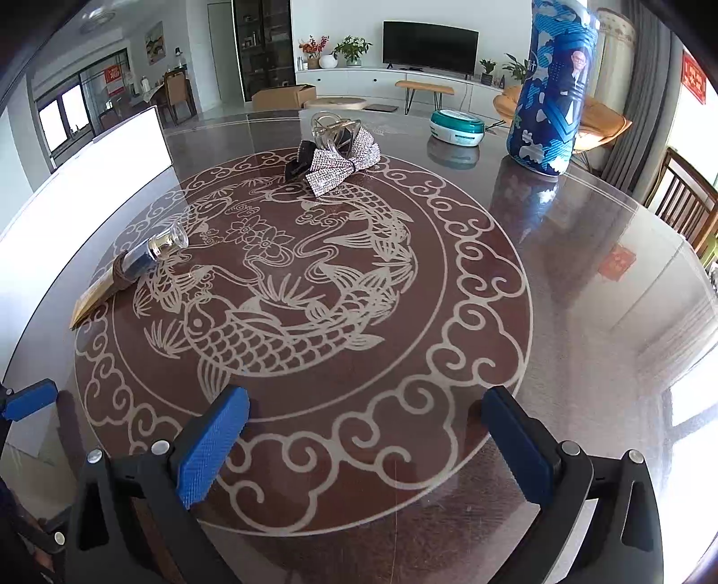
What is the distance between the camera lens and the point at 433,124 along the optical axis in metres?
0.282

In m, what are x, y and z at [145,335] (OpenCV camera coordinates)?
(-0.135, 0.017, 0.130)

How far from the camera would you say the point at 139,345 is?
0.126 metres

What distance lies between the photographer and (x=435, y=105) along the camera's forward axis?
1.913 meters

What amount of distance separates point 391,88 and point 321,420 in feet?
9.280

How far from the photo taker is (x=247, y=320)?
0.452 ft

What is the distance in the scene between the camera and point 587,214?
21.6 centimetres

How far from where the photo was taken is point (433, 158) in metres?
0.255

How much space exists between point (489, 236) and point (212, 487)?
0.221 metres

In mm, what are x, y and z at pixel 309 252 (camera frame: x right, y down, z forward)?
(-34, -35, 167)

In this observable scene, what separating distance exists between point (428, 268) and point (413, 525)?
13.4cm

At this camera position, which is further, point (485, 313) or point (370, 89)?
point (370, 89)

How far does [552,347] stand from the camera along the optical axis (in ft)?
0.415

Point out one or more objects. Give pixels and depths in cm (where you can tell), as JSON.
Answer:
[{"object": "rhinestone bow", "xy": [337, 159], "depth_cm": 19.9}, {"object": "tall blue patterned canister", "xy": [554, 86]}]

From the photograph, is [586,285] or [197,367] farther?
[586,285]

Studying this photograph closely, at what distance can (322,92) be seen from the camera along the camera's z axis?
2209 mm

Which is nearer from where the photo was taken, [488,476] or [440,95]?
[488,476]

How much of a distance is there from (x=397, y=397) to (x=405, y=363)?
1.7cm
